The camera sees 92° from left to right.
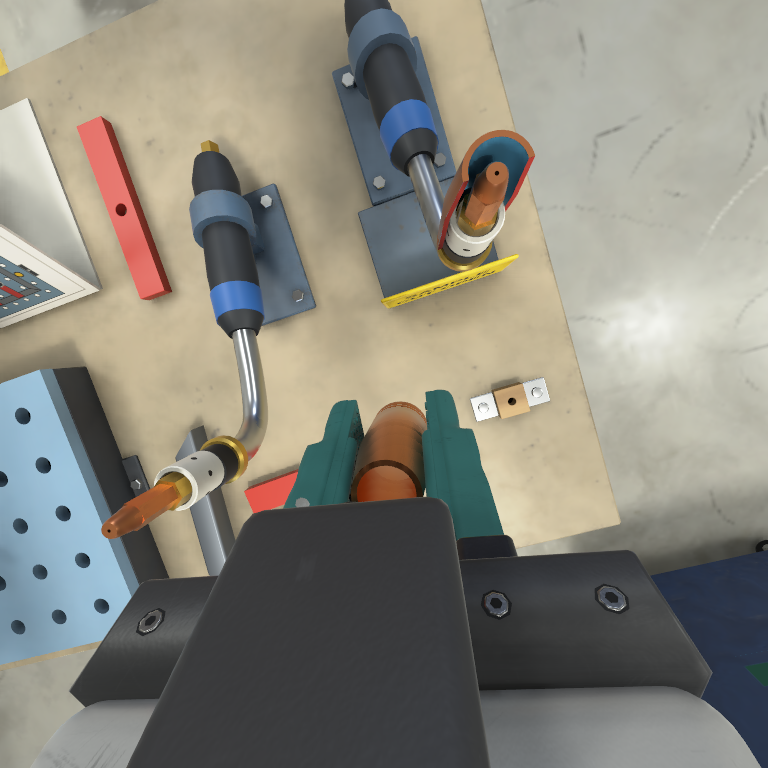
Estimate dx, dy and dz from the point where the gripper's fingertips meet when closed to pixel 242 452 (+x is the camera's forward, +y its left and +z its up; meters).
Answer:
(0.049, 0.084, -0.021)

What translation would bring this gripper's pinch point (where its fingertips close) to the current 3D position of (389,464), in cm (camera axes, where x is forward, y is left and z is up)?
(-5.4, 0.3, -0.6)

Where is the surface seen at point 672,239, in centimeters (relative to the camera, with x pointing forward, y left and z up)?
(110.1, -85.7, 42.9)

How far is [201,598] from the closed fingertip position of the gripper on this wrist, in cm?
9.9

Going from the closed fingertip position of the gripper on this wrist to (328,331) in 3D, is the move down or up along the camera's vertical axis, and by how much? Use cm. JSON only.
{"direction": "up", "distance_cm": 6.8}

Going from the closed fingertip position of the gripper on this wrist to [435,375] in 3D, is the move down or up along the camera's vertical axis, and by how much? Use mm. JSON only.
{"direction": "up", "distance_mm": 25}

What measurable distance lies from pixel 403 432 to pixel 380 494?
23 mm

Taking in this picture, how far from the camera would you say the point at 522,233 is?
1.101 ft

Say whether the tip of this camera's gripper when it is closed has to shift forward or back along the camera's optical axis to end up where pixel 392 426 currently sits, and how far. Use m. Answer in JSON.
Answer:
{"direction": "back", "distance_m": 0.027}

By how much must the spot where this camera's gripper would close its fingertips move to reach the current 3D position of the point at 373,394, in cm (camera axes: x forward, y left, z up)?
(20.9, 1.5, 0.6)

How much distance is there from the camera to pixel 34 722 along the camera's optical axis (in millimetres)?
1546

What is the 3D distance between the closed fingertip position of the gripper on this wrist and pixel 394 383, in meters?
0.207

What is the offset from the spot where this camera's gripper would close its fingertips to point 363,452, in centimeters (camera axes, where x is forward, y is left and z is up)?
(-4.0, 1.1, -0.5)

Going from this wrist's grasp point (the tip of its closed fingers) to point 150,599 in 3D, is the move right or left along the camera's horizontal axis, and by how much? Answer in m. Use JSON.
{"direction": "left", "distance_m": 0.049}

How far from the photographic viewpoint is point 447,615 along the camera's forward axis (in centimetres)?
3.9

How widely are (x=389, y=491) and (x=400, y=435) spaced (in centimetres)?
2.5

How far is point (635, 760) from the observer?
4.2 cm

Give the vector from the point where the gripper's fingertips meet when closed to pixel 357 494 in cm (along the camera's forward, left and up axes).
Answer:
(-5.0, 1.2, -1.5)

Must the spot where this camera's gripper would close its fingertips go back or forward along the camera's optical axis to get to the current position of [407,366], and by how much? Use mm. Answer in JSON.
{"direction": "forward", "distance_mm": 203}

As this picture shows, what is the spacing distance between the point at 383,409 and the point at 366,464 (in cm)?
6.7
